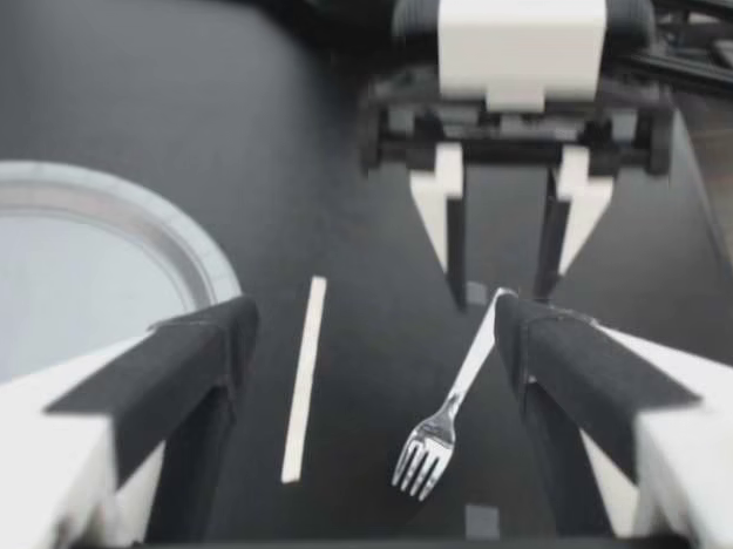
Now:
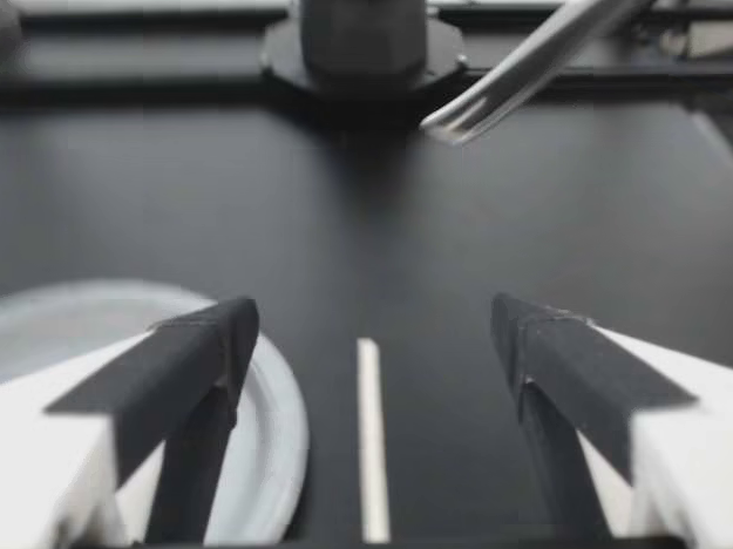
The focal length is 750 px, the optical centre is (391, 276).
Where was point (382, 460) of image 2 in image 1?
[311, 396]
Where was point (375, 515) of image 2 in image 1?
[295, 450]
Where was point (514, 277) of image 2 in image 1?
[467, 242]
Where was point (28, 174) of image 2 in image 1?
out of view
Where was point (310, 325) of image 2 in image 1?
[266, 249]
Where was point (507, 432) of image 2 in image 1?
[429, 392]
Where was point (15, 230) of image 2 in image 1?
out of view
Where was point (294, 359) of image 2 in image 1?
[246, 280]
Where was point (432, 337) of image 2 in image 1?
[379, 285]
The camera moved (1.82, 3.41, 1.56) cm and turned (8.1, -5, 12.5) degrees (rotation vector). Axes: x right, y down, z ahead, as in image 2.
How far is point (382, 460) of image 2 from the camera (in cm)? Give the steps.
Match in image 1: (311, 396)
Lens distortion: small
Corrected for the turn = (311, 396) rotated by (-8.1, 5, -12.5) degrees = (415, 514)
Shift in y = 514 - 460 = 54 px
Pixels from centre = 514 - 276 = 238 px
Depth = (focal length × move down - pixels from centre × move ahead) / shift = (750 × 3.41 - 238 × 1.56) / 54 = (2557.5 - 371.28) / 54 = 2186.22 / 54 = 40.5 cm
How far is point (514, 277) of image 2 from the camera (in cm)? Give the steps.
Match in image 1: (467, 242)
Lens distortion: small
Corrected for the turn = (467, 242) rotated by (-8.1, 5, -12.5) degrees = (536, 325)
Shift in y = 325 - 277 = 48 px
Pixels from centre = 325 - 276 = 49 px
Depth = (focal length × move down - pixels from centre × move ahead) / shift = (750 × 3.41 - 49 × 1.56) / 48 = (2557.5 - 76.44) / 48 = 2481.06 / 48 = 51.7 cm
